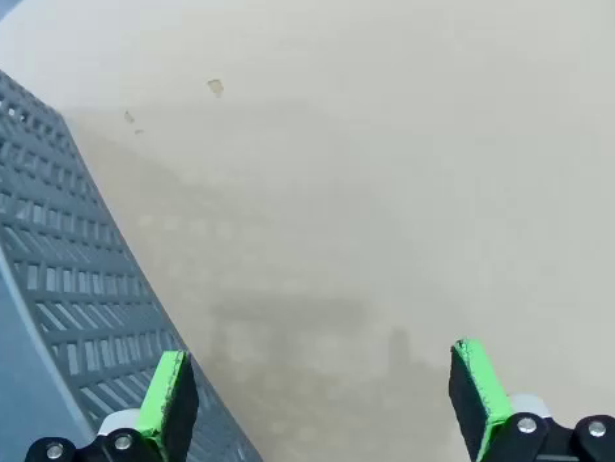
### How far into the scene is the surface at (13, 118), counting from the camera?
20.7 centimeters

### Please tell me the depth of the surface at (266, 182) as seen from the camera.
26.2 centimeters

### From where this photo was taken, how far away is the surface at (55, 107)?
28.9 centimeters

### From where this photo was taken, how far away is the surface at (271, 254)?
25.7 centimeters

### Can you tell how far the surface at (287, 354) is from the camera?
25.1 centimeters

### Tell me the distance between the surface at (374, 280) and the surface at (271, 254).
5.7 centimeters

